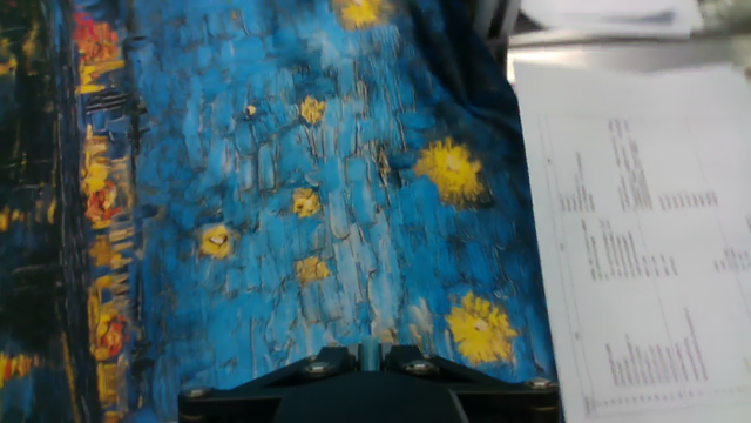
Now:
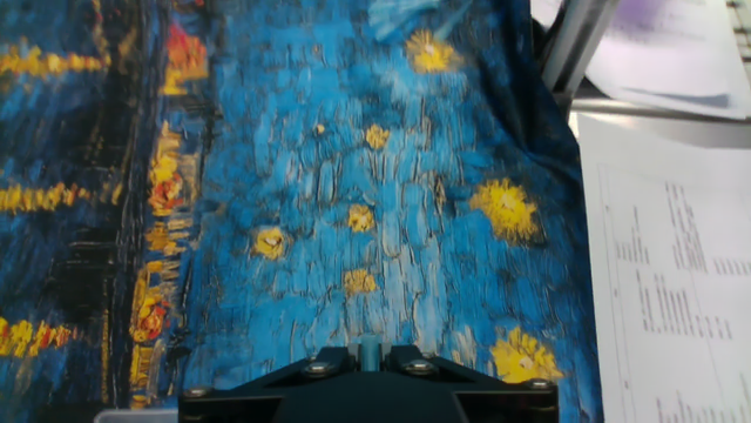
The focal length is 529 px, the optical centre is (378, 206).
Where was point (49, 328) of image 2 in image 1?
[10, 359]
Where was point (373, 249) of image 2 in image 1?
[322, 233]
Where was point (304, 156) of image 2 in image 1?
[239, 143]
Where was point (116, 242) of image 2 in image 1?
[60, 262]
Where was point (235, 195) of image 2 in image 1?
[172, 196]
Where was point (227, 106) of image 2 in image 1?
[149, 97]
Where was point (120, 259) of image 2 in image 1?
[67, 279]
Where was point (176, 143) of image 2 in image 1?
[103, 147]
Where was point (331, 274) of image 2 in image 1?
[282, 265]
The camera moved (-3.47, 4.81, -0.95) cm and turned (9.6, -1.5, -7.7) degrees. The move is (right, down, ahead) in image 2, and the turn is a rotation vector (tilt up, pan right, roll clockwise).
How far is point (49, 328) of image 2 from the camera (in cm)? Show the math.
Match in image 1: (10, 359)
Lens distortion: small
Without the rotation = (10, 359) rotated by (-9.6, 1.5, 7.7) degrees = (-14, 403)
Shift in y = 403 − 328 = 75 px
Pixels from centre = 403 − 206 = 197 px
Depth = (focal length × move down − pixels from centre × move ahead) ÷ shift = (529 × 4.81 − 197 × (-0.95)) ÷ 75 = (2544.49 − (-187.15)) ÷ 75 = 2731.64 ÷ 75 = 36.4 cm
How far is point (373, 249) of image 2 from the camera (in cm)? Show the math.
Match in image 1: (322, 233)
Lens distortion: small
Without the rotation = (322, 233) rotated by (-9.6, 1.5, 7.7) degrees = (326, 316)
Shift in y = 316 − 249 = 67 px
Pixels from centre = 316 − 206 = 110 px
Depth = (focal length × move down − pixels from centre × move ahead) ÷ shift = (529 × 4.81 − 110 × (-0.95)) ÷ 67 = (2544.49 − (-104.5)) ÷ 67 = 2648.99 ÷ 67 = 39.5 cm
